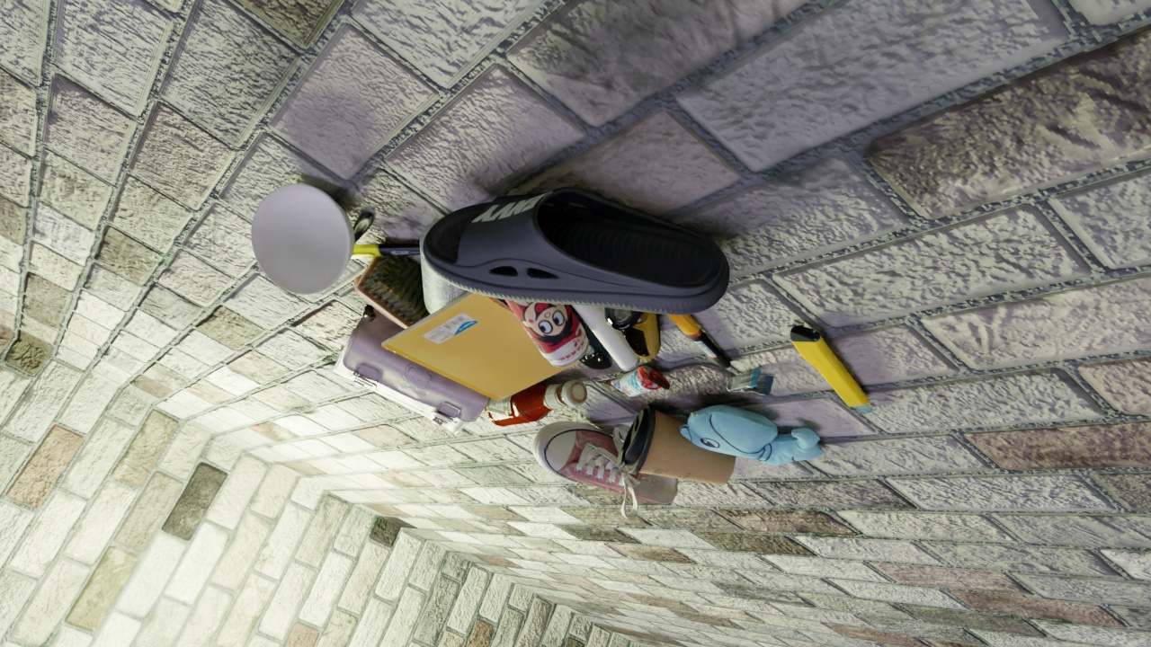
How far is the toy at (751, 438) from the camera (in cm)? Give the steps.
Edge pixels: (686, 420), (823, 453)
Real span ~ 16.9 cm
Span in pixels = sqrt((823 - 686)**2 + (453 - 420)**2) = 141 px
Focal length ~ 830 px
Depth = focal length * real span / span in pixels = 830 * 16.9 / 141 = 99.5 cm
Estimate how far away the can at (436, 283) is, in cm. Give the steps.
Edge pixels: (420, 251), (465, 291)
Real span ~ 6.6 cm
Span in pixels = sqrt((465 - 420)**2 + (291 - 251)**2) = 60 px
Depth = focal length * real span / span in pixels = 830 * 6.6 / 60 = 91.3 cm
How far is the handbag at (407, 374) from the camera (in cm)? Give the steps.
Edge pixels: (349, 337), (481, 413)
Real span ~ 20.5 cm
Span in pixels = sqrt((481 - 349)**2 + (413 - 337)**2) = 152 px
Depth = focal length * real span / span in pixels = 830 * 20.5 / 152 = 111.9 cm
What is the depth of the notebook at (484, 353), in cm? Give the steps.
Edge pixels: (382, 344), (564, 368)
Real span ~ 21.4 cm
Span in pixels = sqrt((564 - 382)**2 + (368 - 344)**2) = 184 px
Depth = focal length * real span / span in pixels = 830 * 21.4 / 184 = 96.5 cm
